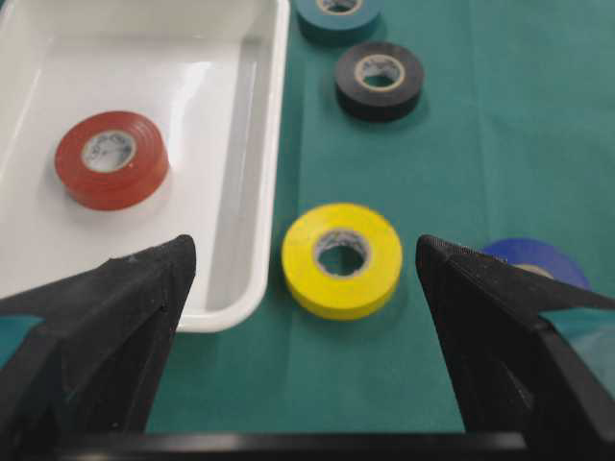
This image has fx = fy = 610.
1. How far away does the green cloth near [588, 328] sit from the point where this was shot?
The camera is 9.6 centimetres from the green cloth near [588, 328].
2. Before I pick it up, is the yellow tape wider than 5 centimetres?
Yes.
